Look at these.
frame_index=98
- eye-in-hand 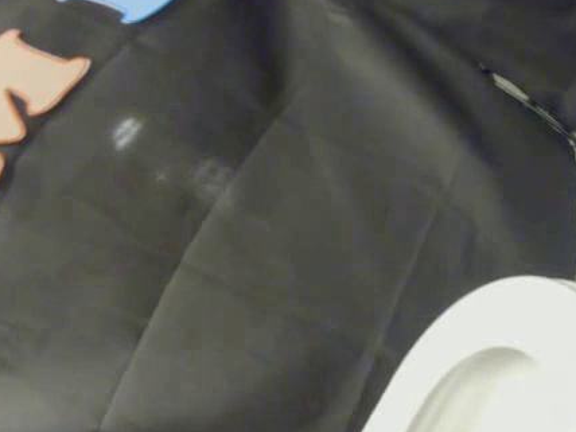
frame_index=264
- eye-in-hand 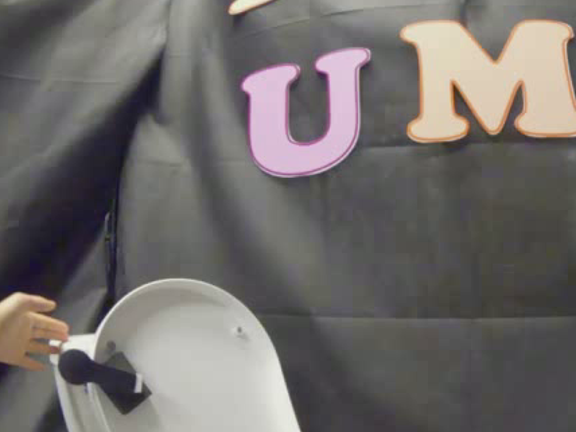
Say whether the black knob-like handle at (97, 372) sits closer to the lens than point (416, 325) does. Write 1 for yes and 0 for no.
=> 1
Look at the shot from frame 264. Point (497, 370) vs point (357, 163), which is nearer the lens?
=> Point (497, 370).
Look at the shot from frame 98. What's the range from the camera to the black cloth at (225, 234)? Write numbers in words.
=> Seventy-three centimetres.
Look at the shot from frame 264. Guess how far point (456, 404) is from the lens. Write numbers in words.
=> Seventy-one centimetres.
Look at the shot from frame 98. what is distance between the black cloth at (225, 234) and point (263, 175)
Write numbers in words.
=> Fourteen centimetres.
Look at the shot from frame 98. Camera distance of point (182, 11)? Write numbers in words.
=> Eighty-three centimetres.
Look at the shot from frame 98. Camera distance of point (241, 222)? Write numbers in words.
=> Seventy-five centimetres.
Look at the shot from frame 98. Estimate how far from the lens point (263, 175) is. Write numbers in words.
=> Seventy-eight centimetres.
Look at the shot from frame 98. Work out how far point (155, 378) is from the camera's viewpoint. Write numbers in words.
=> Sixty-three centimetres.
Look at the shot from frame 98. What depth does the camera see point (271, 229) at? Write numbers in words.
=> Seventy-six centimetres.
